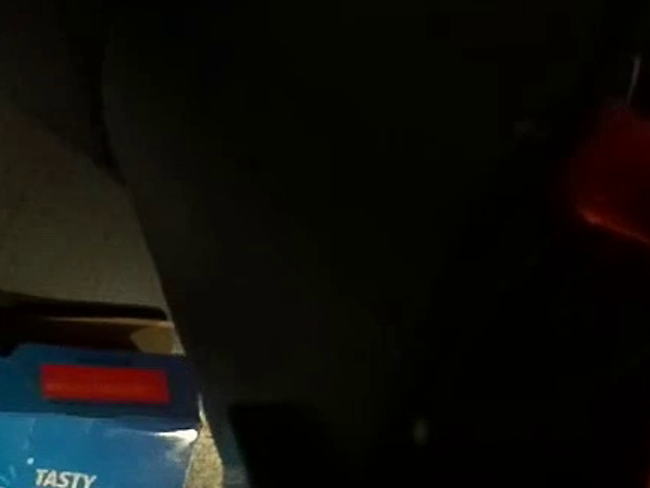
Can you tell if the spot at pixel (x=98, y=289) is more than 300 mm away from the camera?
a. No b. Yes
b
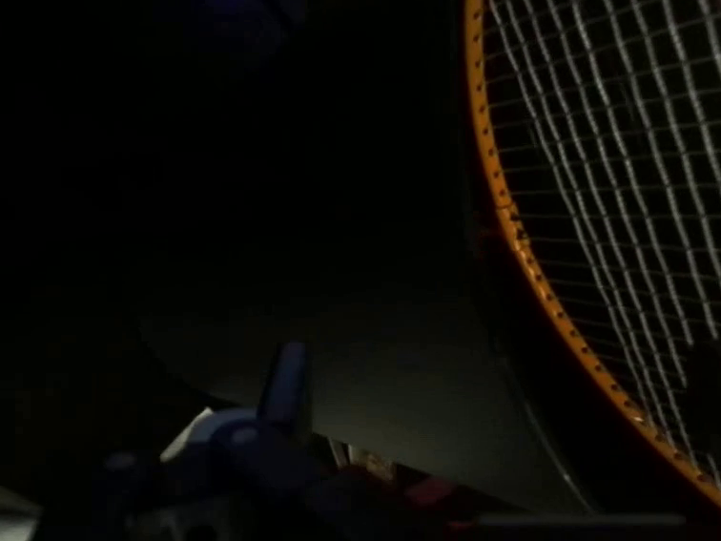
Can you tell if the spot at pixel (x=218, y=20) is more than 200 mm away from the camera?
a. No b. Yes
b
